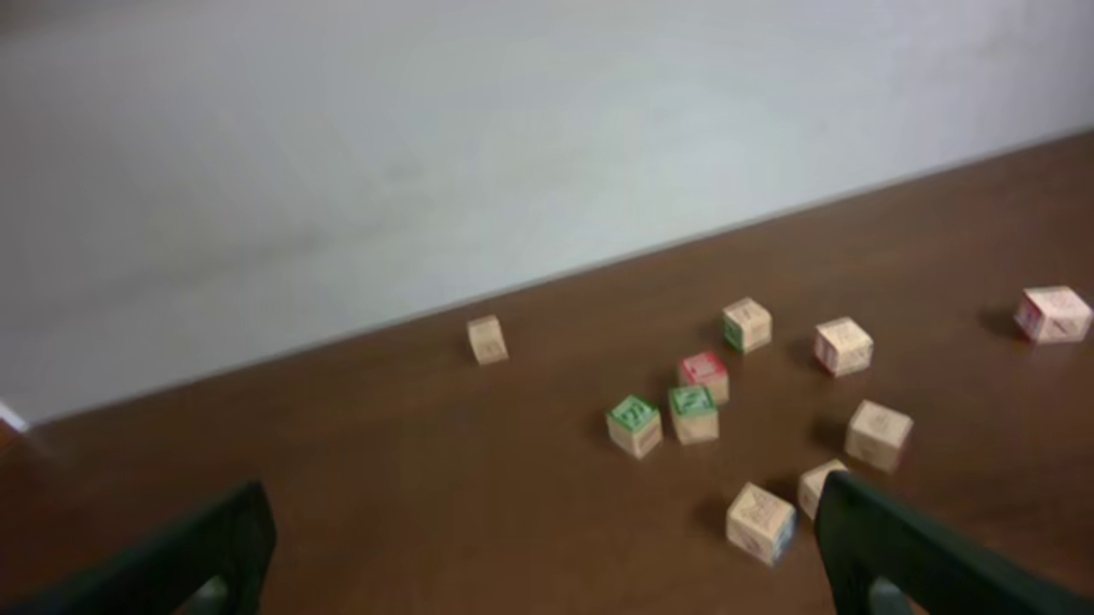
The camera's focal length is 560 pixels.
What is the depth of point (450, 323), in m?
0.627
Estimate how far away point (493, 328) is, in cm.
55.2
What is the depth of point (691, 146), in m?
0.599
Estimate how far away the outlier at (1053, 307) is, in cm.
45.6
